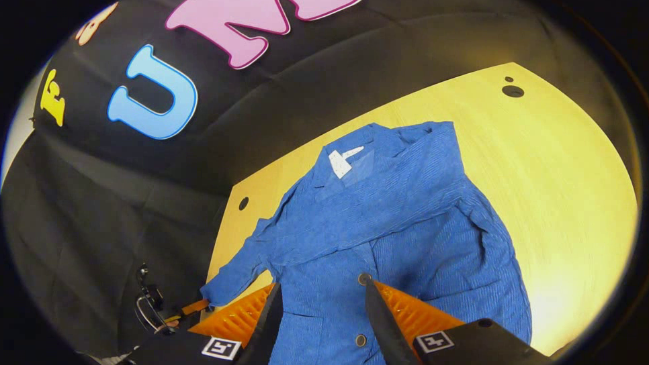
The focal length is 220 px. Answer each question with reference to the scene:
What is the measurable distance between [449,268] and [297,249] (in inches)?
11.79

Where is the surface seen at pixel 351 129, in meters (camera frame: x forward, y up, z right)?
(0.578, 0.168, 0.075)

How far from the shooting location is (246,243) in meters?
0.57

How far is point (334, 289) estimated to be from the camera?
316mm

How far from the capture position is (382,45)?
15.49 inches

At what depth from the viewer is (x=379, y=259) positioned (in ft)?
1.00

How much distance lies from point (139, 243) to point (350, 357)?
0.98 meters

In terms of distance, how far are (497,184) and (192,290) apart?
1331mm

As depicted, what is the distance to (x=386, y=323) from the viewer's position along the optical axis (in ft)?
0.28

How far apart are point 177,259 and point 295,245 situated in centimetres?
78.3

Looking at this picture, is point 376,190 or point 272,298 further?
point 376,190

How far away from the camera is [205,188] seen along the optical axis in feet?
2.86

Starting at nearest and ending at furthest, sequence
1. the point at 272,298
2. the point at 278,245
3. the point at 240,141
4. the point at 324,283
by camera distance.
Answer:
the point at 272,298, the point at 324,283, the point at 278,245, the point at 240,141

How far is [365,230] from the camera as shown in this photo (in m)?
0.34

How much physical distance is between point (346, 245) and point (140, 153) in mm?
844

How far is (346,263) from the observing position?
13.11 inches

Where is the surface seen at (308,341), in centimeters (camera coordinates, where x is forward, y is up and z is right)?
(27.6, -31.1, -2.6)

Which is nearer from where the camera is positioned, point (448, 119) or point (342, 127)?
point (448, 119)

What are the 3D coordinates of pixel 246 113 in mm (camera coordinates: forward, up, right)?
(558, 226, -217)

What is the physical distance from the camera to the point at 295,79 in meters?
0.48

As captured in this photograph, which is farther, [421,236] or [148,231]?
[148,231]

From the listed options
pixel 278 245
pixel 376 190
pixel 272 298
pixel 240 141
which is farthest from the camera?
pixel 240 141

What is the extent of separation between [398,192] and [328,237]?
6.26 inches
